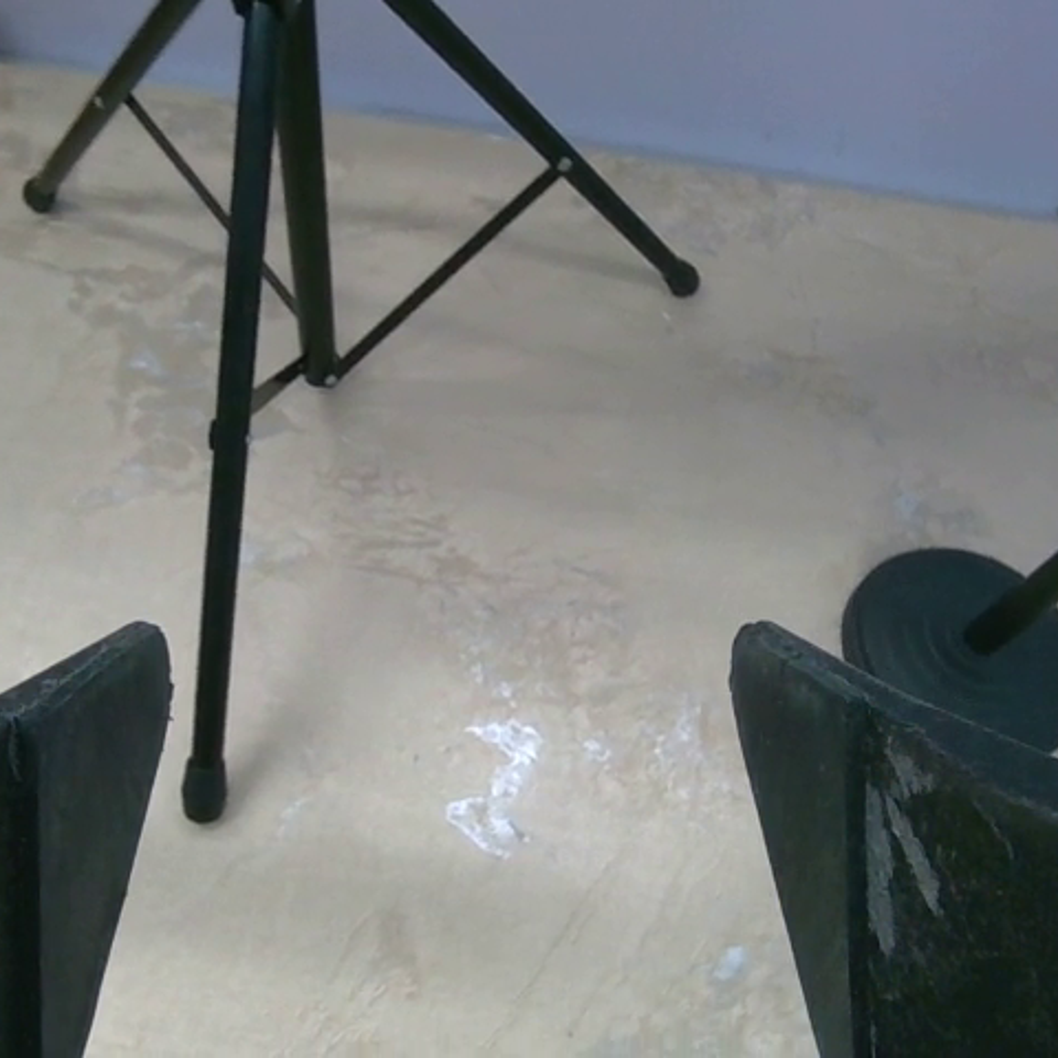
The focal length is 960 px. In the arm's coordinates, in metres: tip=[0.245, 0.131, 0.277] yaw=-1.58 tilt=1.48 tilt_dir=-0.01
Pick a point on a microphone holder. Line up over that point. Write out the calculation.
Microphone holder: pixel (953, 629)
Where the gripper would land: (421, 962)
Offset right in the image ≈ 0.244 m
Offset up in the image ≈ 0.142 m
Image right, in the arm's axes = (cos(yaw), sin(yaw)) = (cos(-1.58), sin(-1.58)) = (-0.009, -1.000)
Image up, in the arm's axes = (-sin(yaw), cos(yaw)) = (1.000, -0.009)
Move = offset right × image right + offset up × image up = 0.244 × (-0.009, -1.000) + 0.142 × (1.000, -0.009) = (0.140, -0.245) m
Goal = tip + move = (0.245, 0.131) + (0.140, -0.245) = (0.385, -0.114) m
Distance to move = √(0.140² + (-0.245)²) = 0.282 m
Lined up to begin with (within 0.02 m)? 0.282 ≥ 0.02, so no
